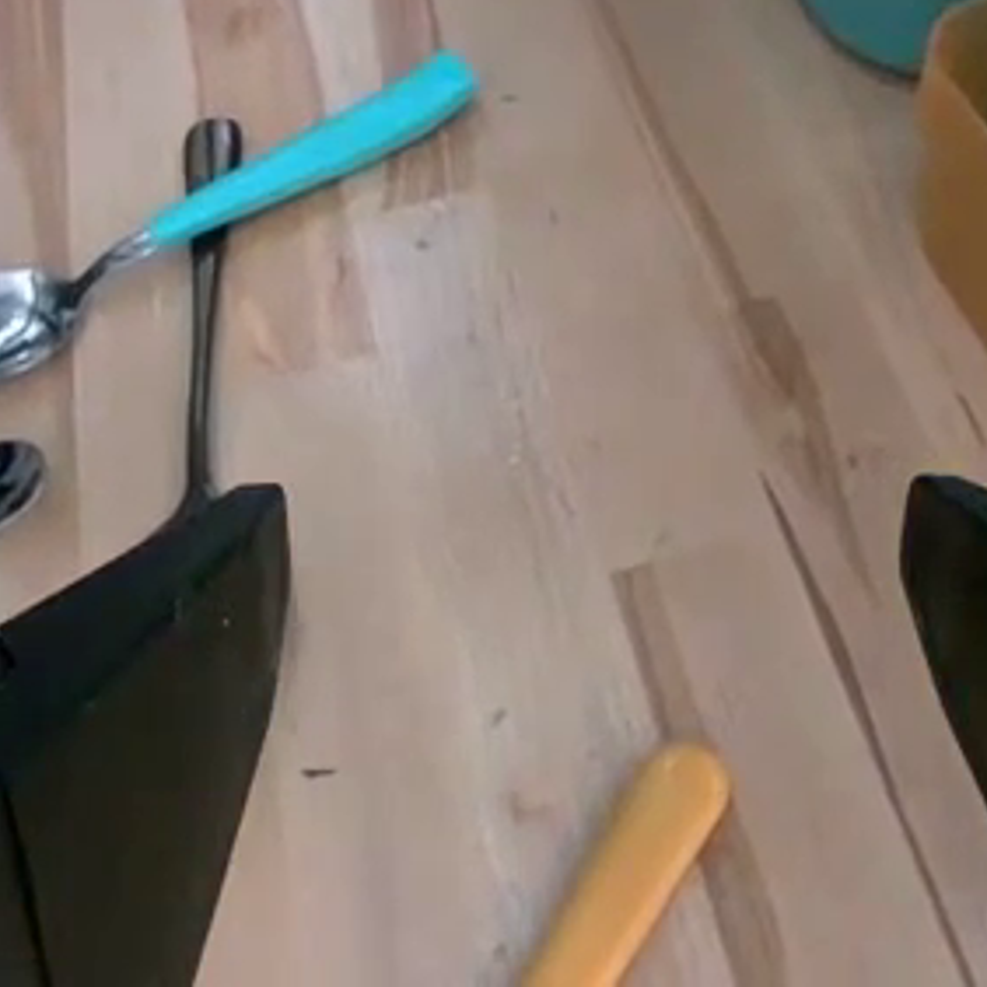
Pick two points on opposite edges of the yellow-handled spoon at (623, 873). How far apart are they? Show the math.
True size ≈ 2.0 cm
Edges: (586, 851), (670, 901)
Size in the image = √((670 − 586)² + (901 − 851)²) = 98 px
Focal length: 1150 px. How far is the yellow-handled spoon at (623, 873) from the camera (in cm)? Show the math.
Distance = focal length × true size ÷ size in the image = 1150 × 2.0 ÷ 98 = 23.5 cm
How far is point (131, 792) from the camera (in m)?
0.072
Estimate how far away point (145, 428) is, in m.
0.316
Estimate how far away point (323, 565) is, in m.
0.288
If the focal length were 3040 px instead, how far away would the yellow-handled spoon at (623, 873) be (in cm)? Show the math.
Distance = focal length × true size ÷ size in the image = 3040 × 2.0 ÷ 98 = 62.0 cm
